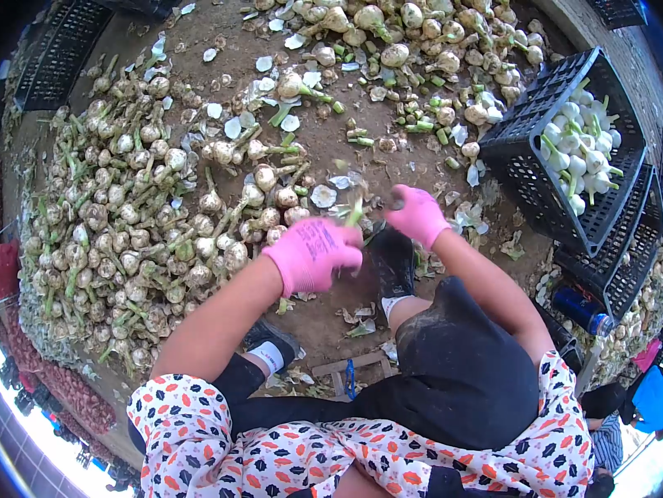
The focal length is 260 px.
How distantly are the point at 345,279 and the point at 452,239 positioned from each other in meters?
0.30

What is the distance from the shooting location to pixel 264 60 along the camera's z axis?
425mm

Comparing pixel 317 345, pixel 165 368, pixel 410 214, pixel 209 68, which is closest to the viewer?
pixel 165 368

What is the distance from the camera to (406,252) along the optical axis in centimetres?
52.8

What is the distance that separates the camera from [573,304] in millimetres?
552

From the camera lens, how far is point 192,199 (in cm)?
55.0

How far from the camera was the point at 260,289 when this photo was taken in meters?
0.29

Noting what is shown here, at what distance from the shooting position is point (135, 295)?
485 mm

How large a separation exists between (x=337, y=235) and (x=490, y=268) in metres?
0.24

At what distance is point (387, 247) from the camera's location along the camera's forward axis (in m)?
0.51

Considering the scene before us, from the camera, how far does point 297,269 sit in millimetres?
295

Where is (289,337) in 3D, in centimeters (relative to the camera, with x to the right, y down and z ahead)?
(-11.5, 23.7, 65.4)

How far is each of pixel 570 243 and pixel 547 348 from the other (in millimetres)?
330

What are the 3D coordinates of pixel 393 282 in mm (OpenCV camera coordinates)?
(126, 67, 507)

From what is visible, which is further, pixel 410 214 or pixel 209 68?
pixel 209 68

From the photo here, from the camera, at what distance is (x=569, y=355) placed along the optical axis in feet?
1.32

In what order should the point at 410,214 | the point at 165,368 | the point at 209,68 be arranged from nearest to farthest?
the point at 165,368, the point at 410,214, the point at 209,68

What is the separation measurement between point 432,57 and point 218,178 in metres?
0.55

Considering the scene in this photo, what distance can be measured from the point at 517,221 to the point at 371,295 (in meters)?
0.42

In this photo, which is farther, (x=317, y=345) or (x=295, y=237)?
(x=317, y=345)

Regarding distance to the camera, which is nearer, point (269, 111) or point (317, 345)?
point (269, 111)

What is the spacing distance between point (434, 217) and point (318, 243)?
20.2 centimetres

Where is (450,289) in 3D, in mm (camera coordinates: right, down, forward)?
(144, 48, 284)
